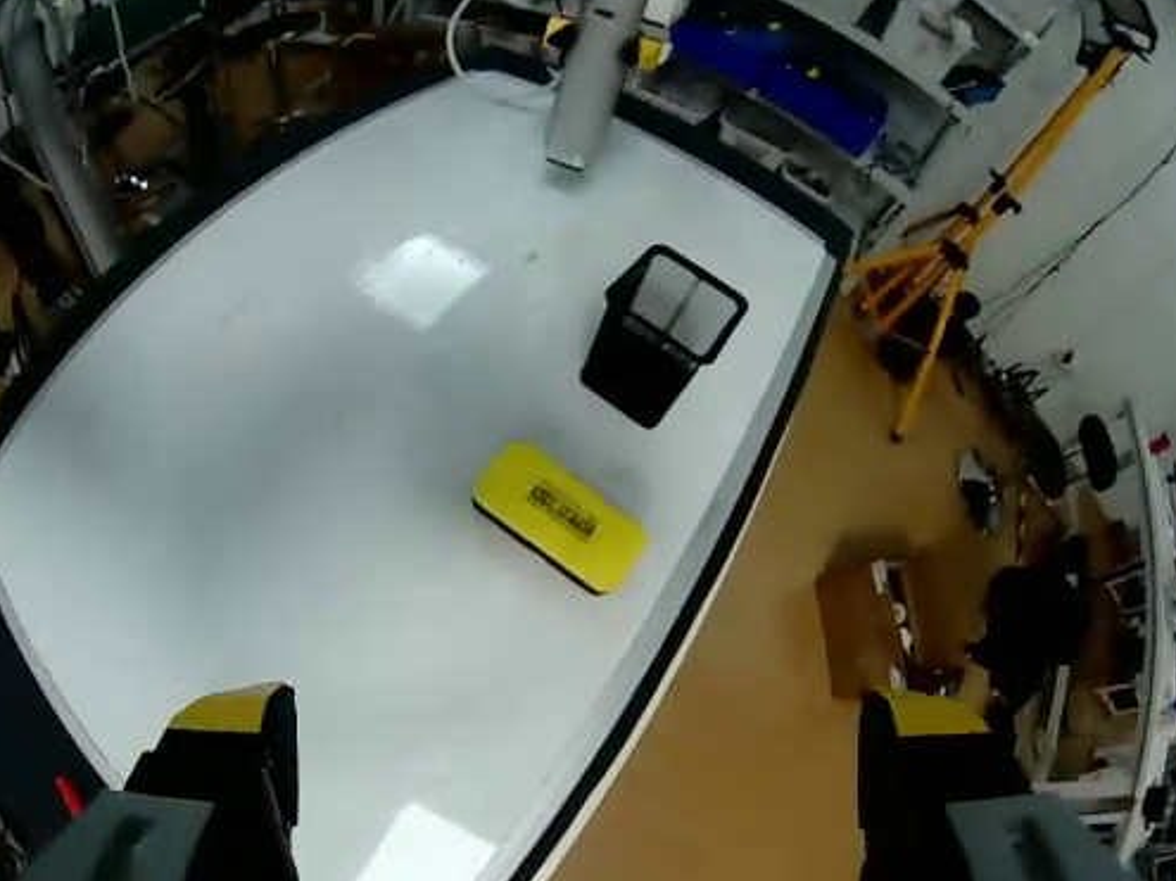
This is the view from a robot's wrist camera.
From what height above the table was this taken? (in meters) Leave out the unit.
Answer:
0.320
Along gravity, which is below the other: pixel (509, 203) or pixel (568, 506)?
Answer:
pixel (509, 203)
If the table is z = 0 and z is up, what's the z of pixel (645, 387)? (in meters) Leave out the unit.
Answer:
0.020
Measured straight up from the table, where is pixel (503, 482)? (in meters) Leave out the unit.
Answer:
0.025
